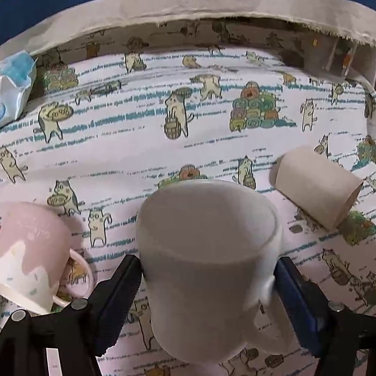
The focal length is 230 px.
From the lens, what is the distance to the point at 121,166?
248 mm

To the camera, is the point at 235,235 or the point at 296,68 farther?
the point at 296,68

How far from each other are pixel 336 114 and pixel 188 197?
33.9cm

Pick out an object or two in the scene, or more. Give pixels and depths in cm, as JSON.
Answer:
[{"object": "white mug", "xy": [206, 270], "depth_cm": 8.3}, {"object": "pink mug", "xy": [26, 254], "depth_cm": 15.4}]

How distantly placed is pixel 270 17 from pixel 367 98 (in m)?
0.261

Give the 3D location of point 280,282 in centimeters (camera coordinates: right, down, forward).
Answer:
(4.4, 4.6, 9.7)

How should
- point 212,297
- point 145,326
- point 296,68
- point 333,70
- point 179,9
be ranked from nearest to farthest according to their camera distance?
point 212,297
point 145,326
point 179,9
point 333,70
point 296,68

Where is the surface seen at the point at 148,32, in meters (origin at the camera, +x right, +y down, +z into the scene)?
(-0.066, -0.244, 0.296)

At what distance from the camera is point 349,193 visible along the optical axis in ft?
0.687

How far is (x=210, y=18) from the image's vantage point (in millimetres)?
313

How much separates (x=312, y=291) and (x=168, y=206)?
0.256ft

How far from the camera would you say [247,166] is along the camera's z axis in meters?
0.308

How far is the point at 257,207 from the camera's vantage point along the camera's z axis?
11.5 cm

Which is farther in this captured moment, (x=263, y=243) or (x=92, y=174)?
(x=92, y=174)

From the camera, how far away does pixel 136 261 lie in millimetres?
107

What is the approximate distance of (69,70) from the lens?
0.249m

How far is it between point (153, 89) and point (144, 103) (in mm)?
17

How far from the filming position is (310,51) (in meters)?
0.267
